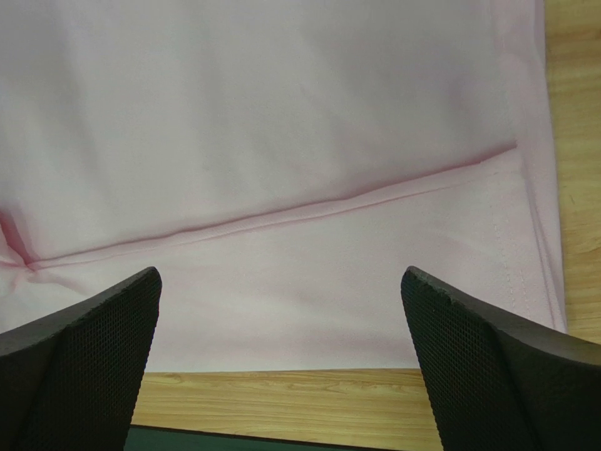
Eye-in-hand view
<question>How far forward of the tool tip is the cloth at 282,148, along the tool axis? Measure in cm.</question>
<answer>10.8 cm more.</answer>
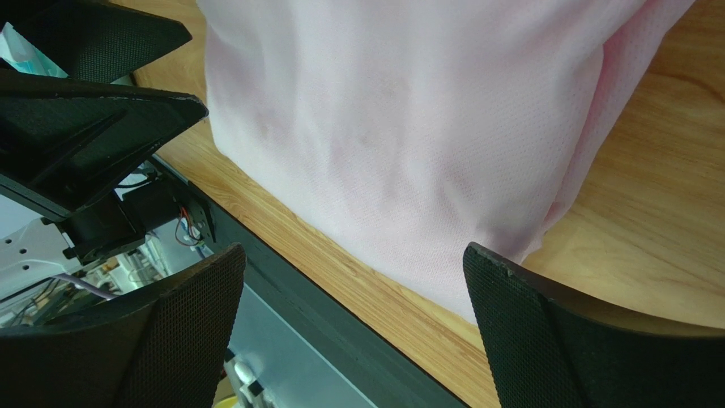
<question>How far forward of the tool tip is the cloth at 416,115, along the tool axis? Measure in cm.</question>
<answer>4.0 cm more.</answer>
